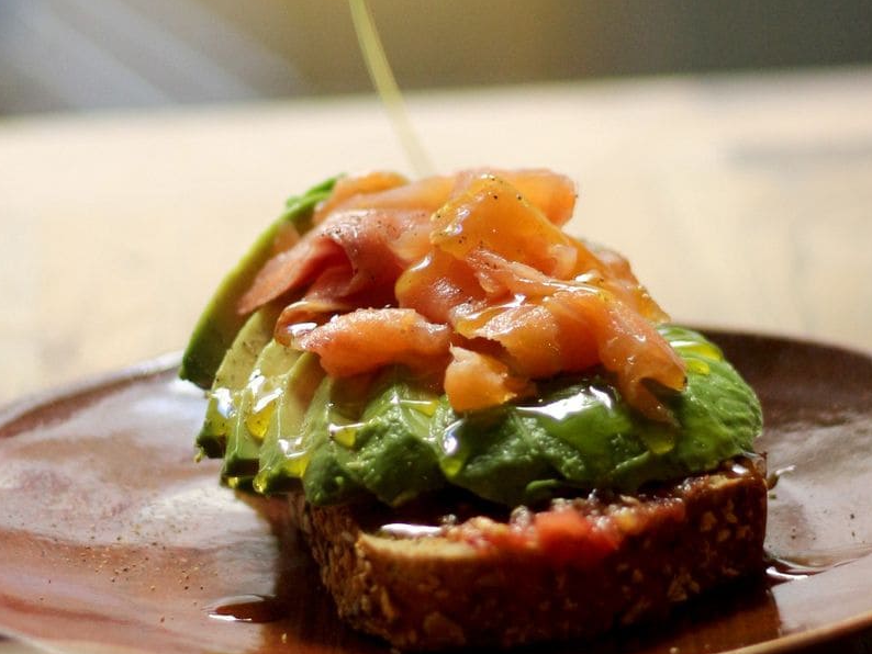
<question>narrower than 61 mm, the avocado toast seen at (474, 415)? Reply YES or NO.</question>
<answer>NO.</answer>
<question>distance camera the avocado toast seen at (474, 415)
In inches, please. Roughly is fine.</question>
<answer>Approx. 25 in.</answer>
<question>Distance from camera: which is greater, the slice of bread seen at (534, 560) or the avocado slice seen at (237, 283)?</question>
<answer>The avocado slice.</answer>
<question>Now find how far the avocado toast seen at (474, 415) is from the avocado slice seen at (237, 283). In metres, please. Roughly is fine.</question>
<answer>Approx. 0.09 m.</answer>
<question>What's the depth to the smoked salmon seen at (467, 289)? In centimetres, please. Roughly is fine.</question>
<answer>Approx. 66 cm.</answer>
